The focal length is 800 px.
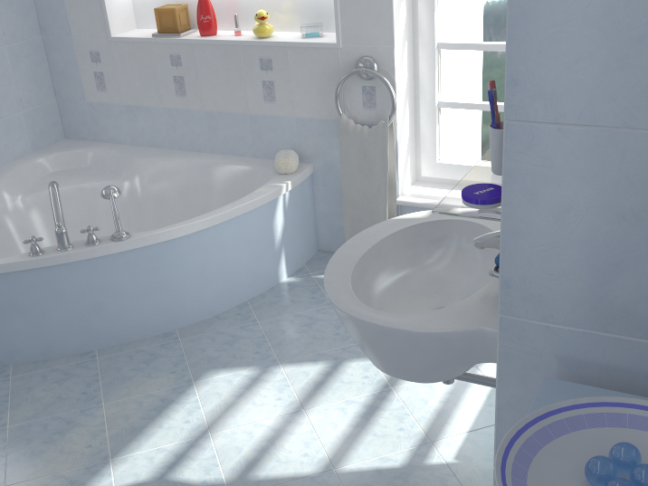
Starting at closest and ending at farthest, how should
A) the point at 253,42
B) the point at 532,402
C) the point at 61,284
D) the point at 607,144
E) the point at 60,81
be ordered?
the point at 607,144, the point at 532,402, the point at 61,284, the point at 253,42, the point at 60,81

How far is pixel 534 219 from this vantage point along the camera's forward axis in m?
1.24

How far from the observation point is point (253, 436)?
2.67 metres

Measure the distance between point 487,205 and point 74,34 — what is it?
323 cm

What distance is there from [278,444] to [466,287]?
97 cm

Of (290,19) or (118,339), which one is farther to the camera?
(290,19)

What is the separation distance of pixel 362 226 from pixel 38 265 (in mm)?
1432

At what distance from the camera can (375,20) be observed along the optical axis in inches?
132

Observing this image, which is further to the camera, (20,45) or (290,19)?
(20,45)

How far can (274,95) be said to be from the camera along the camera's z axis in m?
3.72

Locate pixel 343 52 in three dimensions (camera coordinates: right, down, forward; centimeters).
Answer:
(8, -81, 347)

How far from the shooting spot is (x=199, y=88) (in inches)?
154

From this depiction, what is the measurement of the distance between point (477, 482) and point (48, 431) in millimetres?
1481

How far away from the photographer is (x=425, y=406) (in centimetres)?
275

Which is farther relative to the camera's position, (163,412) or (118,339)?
(118,339)

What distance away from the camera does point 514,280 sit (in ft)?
4.26

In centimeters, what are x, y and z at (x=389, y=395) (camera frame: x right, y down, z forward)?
(23, 54, 283)

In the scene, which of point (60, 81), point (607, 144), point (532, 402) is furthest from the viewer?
point (60, 81)

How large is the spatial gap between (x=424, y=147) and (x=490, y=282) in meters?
1.98

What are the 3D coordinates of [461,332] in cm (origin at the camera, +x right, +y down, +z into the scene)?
(27, 18, 160)

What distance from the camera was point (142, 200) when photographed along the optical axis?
3.99 m

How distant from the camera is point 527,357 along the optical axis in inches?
53.0

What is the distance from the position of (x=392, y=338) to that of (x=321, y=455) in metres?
1.04
